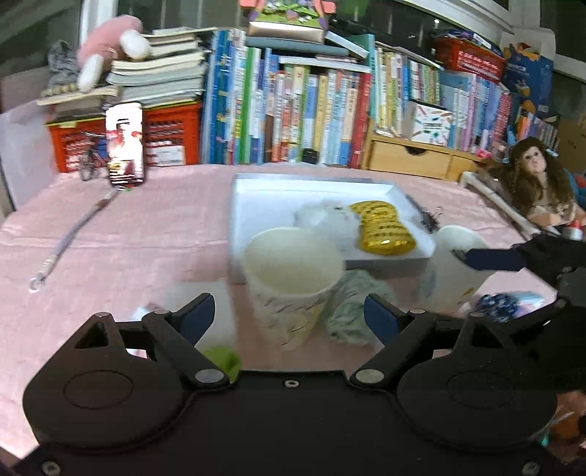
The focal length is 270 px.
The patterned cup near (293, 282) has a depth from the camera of 217 mm.
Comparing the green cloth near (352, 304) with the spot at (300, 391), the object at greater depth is the green cloth near (352, 304).
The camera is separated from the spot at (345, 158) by 628 mm.
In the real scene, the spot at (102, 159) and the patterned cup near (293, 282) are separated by 513 mm, point to point.
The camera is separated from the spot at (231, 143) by 539 mm.
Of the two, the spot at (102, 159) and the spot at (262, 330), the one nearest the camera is the spot at (262, 330).
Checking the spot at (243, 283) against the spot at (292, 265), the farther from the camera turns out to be the spot at (243, 283).
